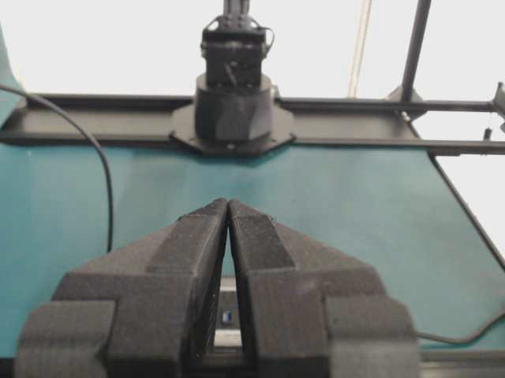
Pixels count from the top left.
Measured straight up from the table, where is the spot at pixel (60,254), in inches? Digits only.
0
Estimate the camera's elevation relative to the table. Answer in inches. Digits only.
15
